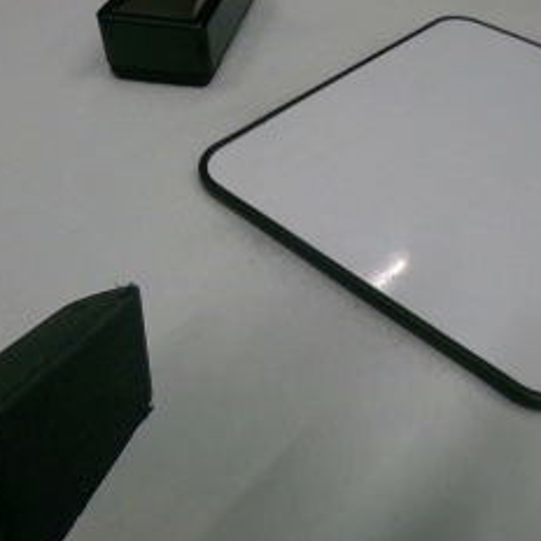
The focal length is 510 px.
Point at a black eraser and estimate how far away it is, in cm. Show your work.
Pixel: (166, 29)
Endpoints: (103, 38), (232, 38)
Size in the image = 232 - 103 = 129 px
Physical size ≈ 5.9 cm
Depth = focal length · physical size / size in the image = 510 · 5.9 / 129 = 23.3 cm
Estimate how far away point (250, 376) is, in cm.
14.0
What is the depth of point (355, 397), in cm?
13.8
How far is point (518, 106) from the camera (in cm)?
23.7
